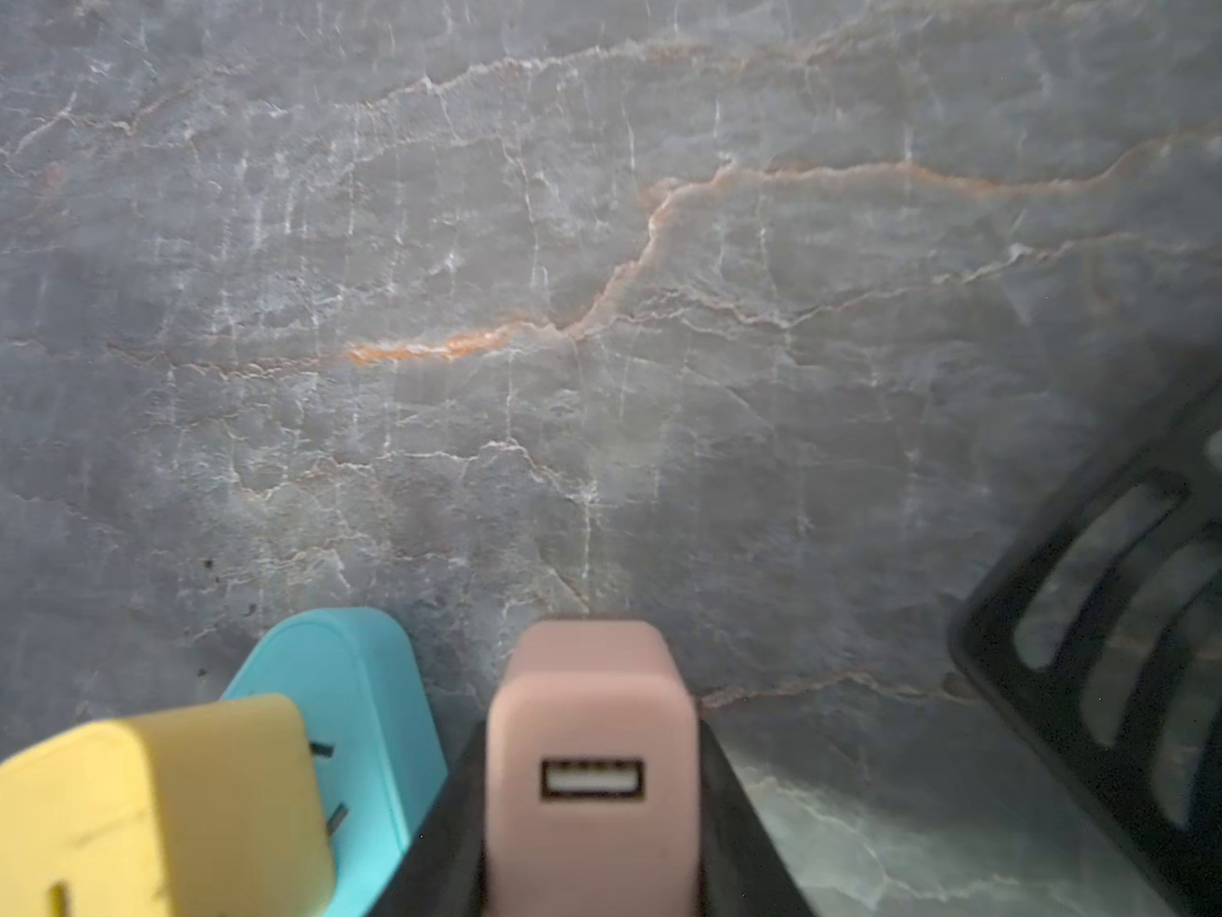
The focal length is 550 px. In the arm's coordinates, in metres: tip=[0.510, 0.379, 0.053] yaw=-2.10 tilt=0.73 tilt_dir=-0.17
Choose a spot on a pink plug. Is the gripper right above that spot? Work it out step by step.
Pink plug: at (588, 784)
Spot straight below the gripper: (584, 761)
Offset right in the picture ~ 0.009 m
Offset up in the picture ~ 0.006 m, after correcting for the viewing angle (in raw pixels, the point is below the landing spot)
Picture right, in the arm's axes = (cos(yaw), sin(yaw)) = (cos(-2.10), sin(-2.10)) = (-0.505, -0.863)
Picture up, in the arm's axes = (-sin(yaw), cos(yaw)) = (0.863, -0.505)
Move = offset right * picture right + offset up * picture up = 0.009 * (-0.505, -0.863) + 0.006 * (0.863, -0.505) = (0.001, -0.011) m
Goal = tip + move = (0.510, 0.379) + (0.001, -0.011) = (0.511, 0.368) m
Distance to move = sqrt(0.001**2 + (-0.011)**2) = 0.011 m
Lined up (within 0.02 m)? 0.011 < 0.02, so yes
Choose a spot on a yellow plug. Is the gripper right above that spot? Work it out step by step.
Yellow plug: at (141, 836)
Spot straight below the gripper: (584, 761)
Offset right in the picture ~ -0.050 m
Offset up in the picture ~ -0.004 m
Picture right, in the arm's axes = (cos(yaw), sin(yaw)) = (cos(-2.10), sin(-2.10)) = (-0.505, -0.863)
Picture up, in the arm's axes = (-sin(yaw), cos(yaw)) = (0.863, -0.505)
Move = offset right * picture right + offset up * picture up = -0.050 * (-0.505, -0.863) + (-0.004) * (0.863, -0.505) = (0.022, 0.045) m
Goal = tip + move = (0.510, 0.379) + (0.022, 0.045) = (0.532, 0.424) m
Distance to move = sqrt(0.022**2 + 0.045**2) = 0.050 m
Lined up (within 0.02 m)? 0.050 >= 0.02, so no
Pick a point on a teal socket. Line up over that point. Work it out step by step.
Teal socket: at (346, 690)
Spot straight below the gripper: (584, 761)
Offset right in the picture ~ -0.054 m
Offset up in the picture ~ 0.007 m
Picture right, in the arm's axes = (cos(yaw), sin(yaw)) = (cos(-2.10), sin(-2.10)) = (-0.505, -0.863)
Picture up, in the arm's axes = (-sin(yaw), cos(yaw)) = (0.863, -0.505)
Move = offset right * picture right + offset up * picture up = -0.054 * (-0.505, -0.863) + 0.007 * (0.863, -0.505) = (0.033, 0.043) m
Goal = tip + move = (0.510, 0.379) + (0.033, 0.043) = (0.543, 0.422) m
Distance to move = sqrt(0.033**2 + 0.043**2) = 0.054 m
Lined up to begin with (within 0.02 m)? 0.054 >= 0.02, so no
